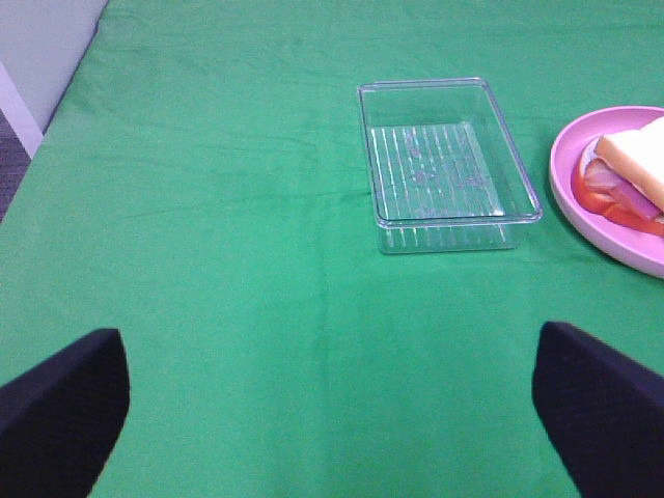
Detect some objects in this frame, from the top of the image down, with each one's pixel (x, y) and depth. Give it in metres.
clear plastic container: [447, 171]; 0.508 m
sandwich: [618, 176]; 0.444 m
pink plate: [642, 252]; 0.411 m

